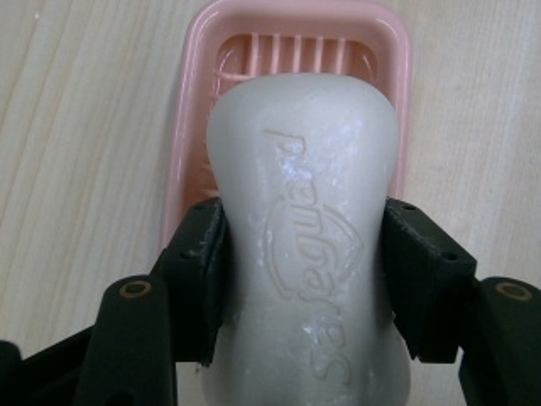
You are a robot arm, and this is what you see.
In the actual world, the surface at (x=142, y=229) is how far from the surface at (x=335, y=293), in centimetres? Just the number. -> 11.7
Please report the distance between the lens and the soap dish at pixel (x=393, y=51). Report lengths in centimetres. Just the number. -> 13.4
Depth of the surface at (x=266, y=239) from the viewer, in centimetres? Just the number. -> 7.8
